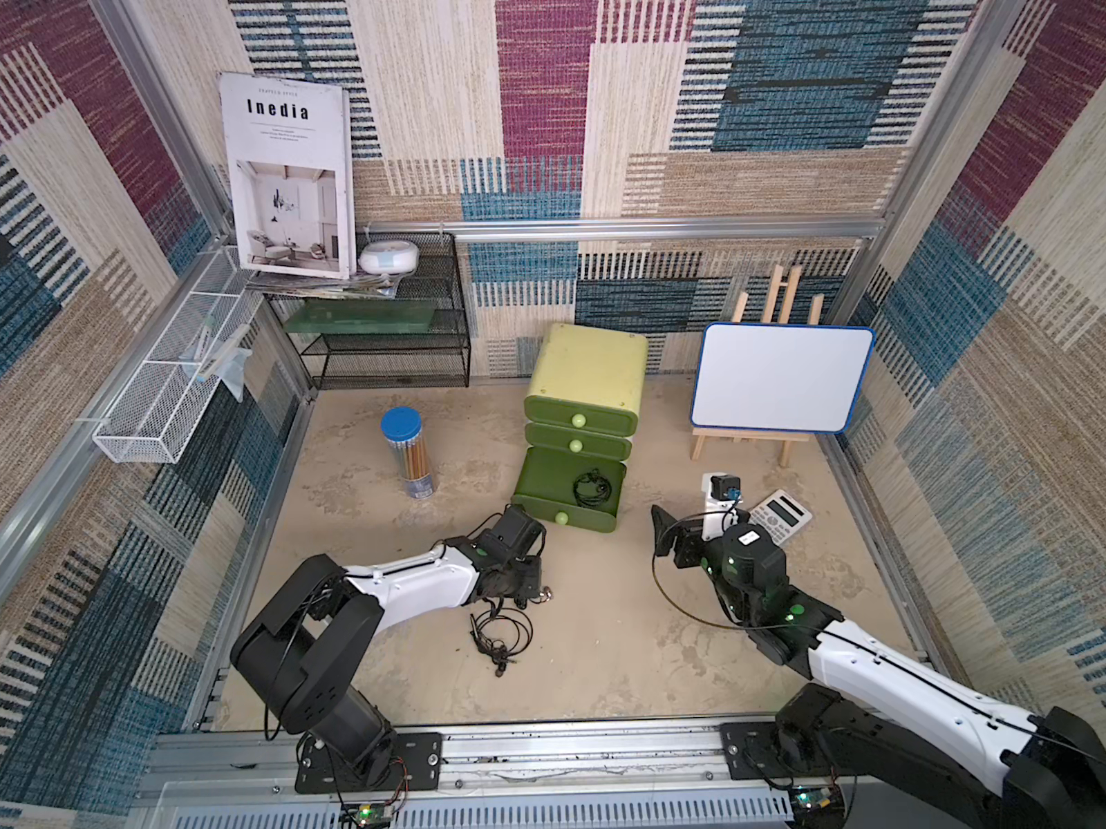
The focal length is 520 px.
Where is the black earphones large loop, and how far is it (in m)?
(576, 483), 1.035 m
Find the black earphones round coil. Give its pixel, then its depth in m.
(590, 488), 1.033 m
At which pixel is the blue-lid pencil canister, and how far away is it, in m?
(401, 427), 0.887 m
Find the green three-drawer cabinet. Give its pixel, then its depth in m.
(582, 403), 0.895 m
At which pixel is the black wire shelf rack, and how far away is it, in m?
(417, 337), 1.168 m
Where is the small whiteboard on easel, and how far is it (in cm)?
(755, 380), 99.6 cm
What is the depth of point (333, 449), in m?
1.133
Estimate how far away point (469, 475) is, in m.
1.066
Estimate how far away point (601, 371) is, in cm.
94.9
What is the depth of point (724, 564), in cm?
64.0
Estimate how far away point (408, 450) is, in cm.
90.9
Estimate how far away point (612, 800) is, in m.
0.724
